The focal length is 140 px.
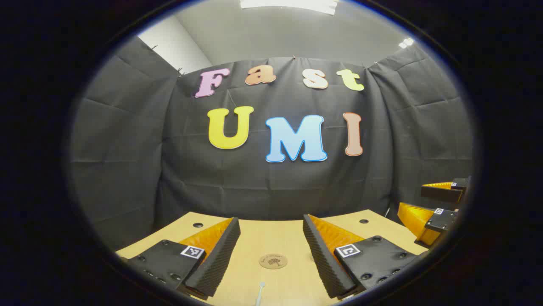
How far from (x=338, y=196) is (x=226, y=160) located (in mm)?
871

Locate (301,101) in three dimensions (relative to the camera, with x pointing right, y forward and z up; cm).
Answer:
(23.1, 95.8, 50.6)

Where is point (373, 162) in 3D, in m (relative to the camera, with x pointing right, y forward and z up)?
(0.807, 0.859, -0.033)

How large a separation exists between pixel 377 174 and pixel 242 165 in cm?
107.1

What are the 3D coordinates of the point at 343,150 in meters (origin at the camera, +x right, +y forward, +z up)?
(0.516, 0.882, 0.067)

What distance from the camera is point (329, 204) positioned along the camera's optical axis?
881mm

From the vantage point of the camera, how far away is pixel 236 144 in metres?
0.940

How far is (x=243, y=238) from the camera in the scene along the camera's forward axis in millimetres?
525

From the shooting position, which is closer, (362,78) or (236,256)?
(236,256)

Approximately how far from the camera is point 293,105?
3.139 ft

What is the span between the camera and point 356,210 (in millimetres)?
870

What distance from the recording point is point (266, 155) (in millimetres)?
929

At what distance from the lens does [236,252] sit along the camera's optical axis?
1.338ft

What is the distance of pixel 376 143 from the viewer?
0.848 metres

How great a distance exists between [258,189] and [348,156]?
0.703m

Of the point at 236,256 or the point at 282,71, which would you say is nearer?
the point at 236,256

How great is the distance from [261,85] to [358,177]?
3.722 ft

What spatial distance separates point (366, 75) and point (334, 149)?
107.4 centimetres

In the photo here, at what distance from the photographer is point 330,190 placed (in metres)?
0.885

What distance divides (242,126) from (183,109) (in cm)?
63.1

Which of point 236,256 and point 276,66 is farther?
point 276,66
